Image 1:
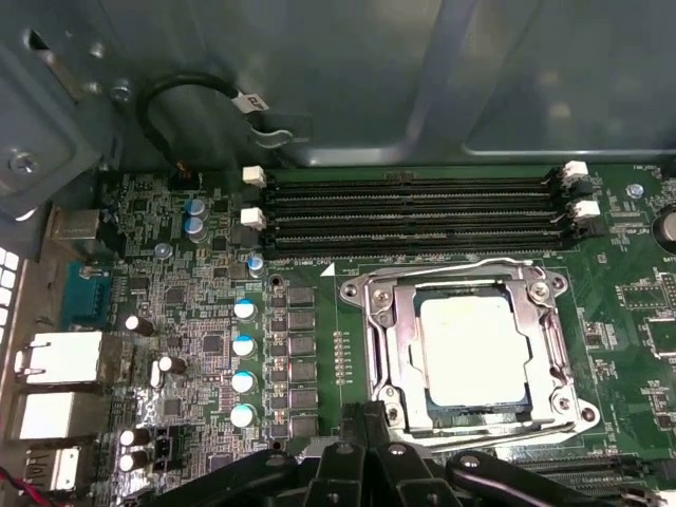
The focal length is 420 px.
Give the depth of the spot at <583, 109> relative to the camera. It's about 17.7 centimetres away.
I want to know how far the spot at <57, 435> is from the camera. 13.4 centimetres, roughly.
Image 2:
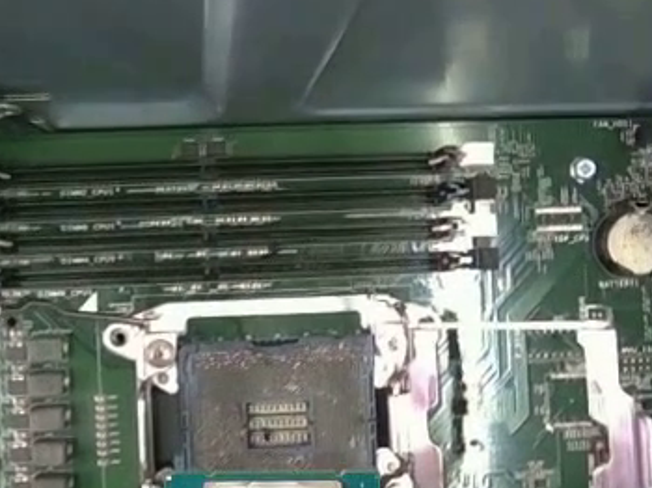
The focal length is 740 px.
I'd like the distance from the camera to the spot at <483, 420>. About 23.5 centimetres from the camera.
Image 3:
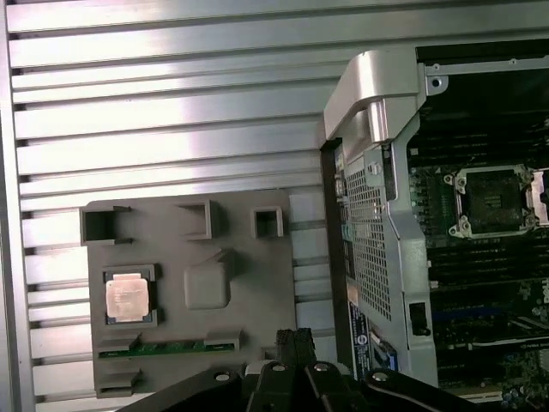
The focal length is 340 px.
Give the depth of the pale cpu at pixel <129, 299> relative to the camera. Depth: 34.7 centimetres.
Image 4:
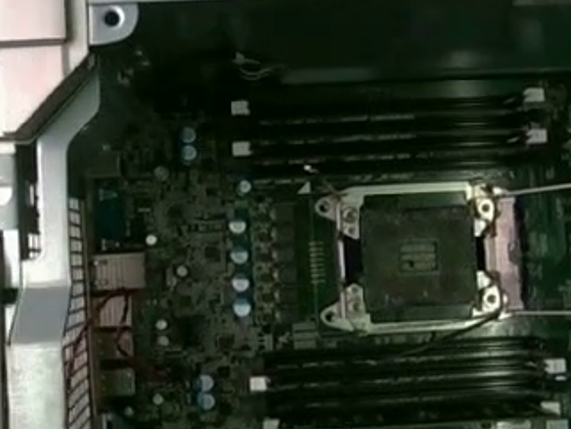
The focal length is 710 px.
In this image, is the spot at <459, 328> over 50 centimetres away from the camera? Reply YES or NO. NO
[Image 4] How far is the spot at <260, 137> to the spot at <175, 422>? Best guess: 15.0 centimetres.
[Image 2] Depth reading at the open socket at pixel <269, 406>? The camera is 22.1 centimetres from the open socket at pixel <269, 406>.
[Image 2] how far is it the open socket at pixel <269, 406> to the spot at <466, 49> Straight line: 11.5 centimetres.
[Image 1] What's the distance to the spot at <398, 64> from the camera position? It's 15.1 centimetres away.
